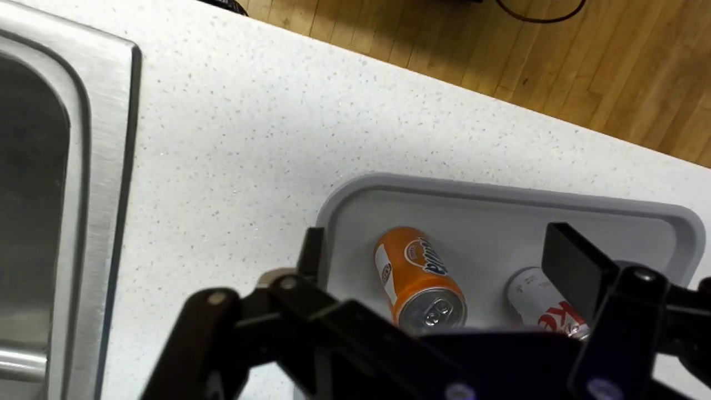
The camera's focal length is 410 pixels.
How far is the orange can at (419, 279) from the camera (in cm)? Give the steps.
Actual size ~ 5.1 cm
Opposite edges: (385, 291), (446, 270)
Size in pixels = sqrt((446 - 385)**2 + (291 - 270)**2) = 65 px
Distance from the camera = focal length * actual size / size in pixels = 410 * 5.1 / 65 = 32.2 cm
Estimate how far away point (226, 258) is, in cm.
37.9
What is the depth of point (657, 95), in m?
1.318
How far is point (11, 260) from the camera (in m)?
0.476
